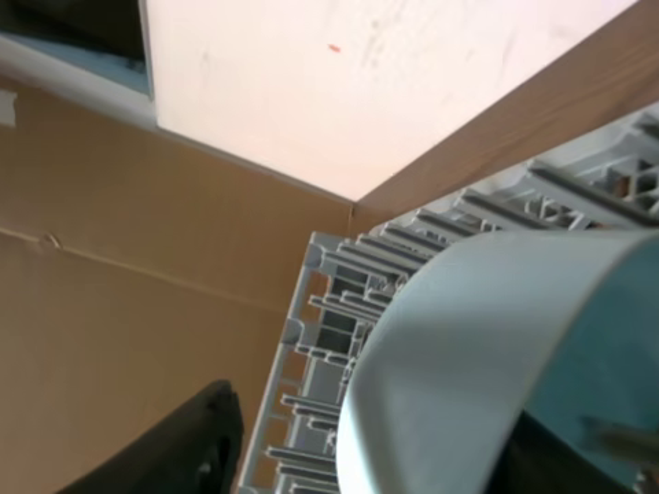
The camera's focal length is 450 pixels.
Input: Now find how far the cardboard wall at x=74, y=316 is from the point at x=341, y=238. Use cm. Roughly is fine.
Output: Somewhere around 39 centimeters.
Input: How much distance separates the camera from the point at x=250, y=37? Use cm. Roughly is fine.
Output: Approximately 46 centimeters.
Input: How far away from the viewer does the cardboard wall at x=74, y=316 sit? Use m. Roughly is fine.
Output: Somewhere near 0.63 meters.
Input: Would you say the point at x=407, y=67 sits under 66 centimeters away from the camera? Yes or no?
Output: Yes
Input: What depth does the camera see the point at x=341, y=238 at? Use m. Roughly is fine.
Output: 0.56 meters.
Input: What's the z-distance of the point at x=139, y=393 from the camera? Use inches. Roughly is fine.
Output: I'd say 25 inches.
